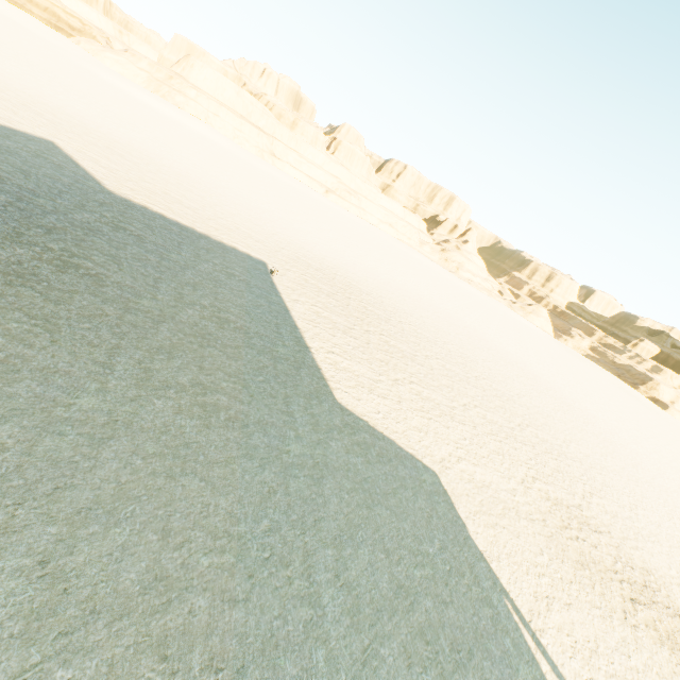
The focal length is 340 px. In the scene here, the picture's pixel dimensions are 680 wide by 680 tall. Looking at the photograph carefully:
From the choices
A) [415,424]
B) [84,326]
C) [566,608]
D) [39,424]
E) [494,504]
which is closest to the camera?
[39,424]

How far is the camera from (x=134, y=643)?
137 inches

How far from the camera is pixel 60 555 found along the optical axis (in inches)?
148

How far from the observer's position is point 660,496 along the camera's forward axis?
59.7 feet

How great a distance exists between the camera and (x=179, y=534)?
4531 mm

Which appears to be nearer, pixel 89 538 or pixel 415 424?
pixel 89 538

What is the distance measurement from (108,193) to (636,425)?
49186 mm

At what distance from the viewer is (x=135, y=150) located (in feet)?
70.1

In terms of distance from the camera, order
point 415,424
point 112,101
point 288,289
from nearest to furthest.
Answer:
point 415,424 < point 288,289 < point 112,101

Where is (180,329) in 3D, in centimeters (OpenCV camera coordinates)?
(-390, -25, 830)

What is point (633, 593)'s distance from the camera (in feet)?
29.8

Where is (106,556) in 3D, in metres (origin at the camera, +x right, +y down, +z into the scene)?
(-2.71, 2.51, 3.95)

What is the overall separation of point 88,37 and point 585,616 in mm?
100894

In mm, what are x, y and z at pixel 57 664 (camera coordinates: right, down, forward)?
(-2586, 2976, 3117)

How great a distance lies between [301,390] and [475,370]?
14360 millimetres

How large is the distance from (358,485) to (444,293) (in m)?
41.5

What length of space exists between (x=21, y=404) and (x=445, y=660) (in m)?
7.19

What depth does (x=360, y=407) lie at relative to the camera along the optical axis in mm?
9695

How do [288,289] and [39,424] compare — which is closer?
[39,424]

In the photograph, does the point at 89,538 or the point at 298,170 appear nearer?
the point at 89,538

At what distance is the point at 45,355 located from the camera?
574 cm

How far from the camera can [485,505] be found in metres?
8.88

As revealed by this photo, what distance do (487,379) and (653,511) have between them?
9061mm
